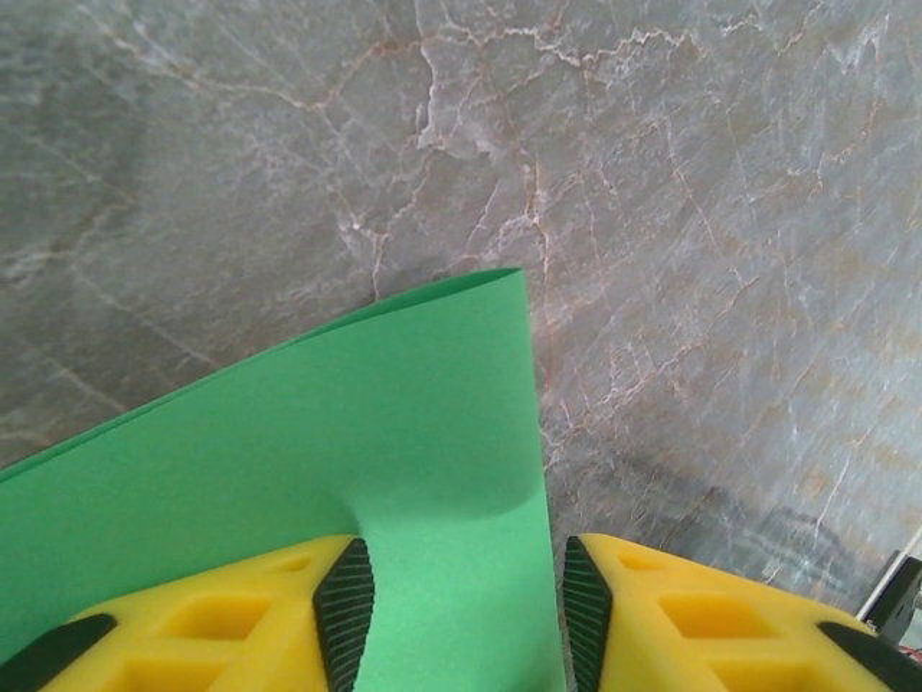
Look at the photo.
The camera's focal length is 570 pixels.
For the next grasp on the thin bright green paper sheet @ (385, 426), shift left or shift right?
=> Left
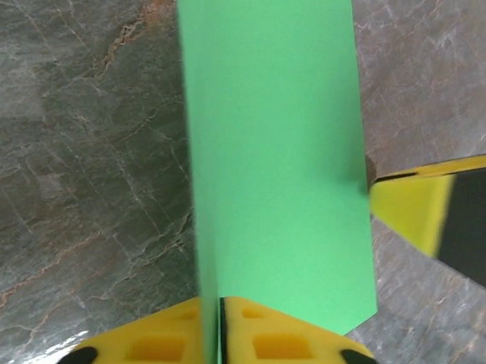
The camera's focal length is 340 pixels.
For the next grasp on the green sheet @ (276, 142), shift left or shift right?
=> Right
